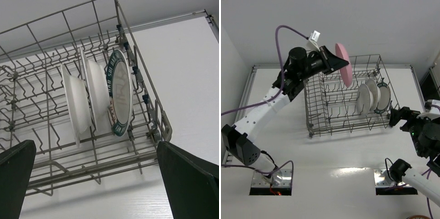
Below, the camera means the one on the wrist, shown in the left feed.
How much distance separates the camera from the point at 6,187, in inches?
3.9 inches.
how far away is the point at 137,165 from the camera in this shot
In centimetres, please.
46.5 centimetres.
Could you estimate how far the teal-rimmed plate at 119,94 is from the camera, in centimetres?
46.6 centimetres.
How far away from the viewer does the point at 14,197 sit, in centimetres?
10.9 centimetres.
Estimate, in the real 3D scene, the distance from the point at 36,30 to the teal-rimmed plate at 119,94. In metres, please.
0.474 metres.
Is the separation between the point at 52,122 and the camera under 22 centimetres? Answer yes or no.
No.
